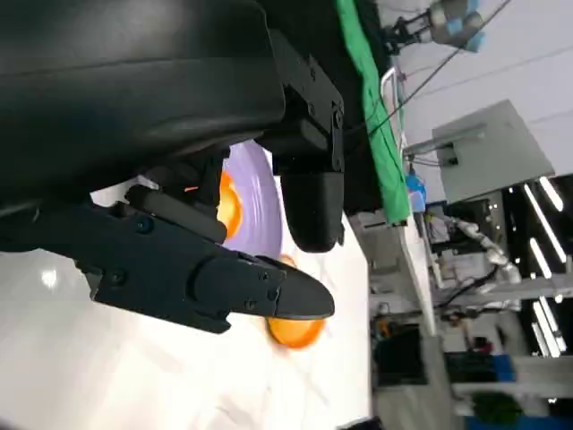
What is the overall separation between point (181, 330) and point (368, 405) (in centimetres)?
47.5

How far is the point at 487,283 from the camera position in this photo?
81.04 inches

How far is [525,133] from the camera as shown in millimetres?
1267

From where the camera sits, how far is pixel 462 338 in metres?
4.738

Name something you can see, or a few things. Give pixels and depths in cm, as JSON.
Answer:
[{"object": "plate", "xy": [249, 184], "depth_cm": 39.2}]

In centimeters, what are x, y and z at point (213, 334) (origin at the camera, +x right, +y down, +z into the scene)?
(-6.5, 9.9, 29.4)

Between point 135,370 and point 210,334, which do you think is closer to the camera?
point 135,370

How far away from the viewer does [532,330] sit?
14.665 feet

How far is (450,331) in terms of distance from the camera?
15.762 ft

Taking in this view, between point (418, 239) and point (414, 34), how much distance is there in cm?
74.9

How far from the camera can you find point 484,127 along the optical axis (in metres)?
1.388

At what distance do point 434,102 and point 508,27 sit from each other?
470 millimetres

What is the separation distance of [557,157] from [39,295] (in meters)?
2.474

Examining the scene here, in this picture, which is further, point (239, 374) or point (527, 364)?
point (527, 364)

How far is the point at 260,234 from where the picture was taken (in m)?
0.385

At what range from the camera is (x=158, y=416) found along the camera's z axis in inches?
8.97

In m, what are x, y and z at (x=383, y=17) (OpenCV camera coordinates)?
(0.336, -0.727, 1.273)

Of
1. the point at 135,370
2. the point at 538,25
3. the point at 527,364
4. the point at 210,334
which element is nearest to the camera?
the point at 135,370
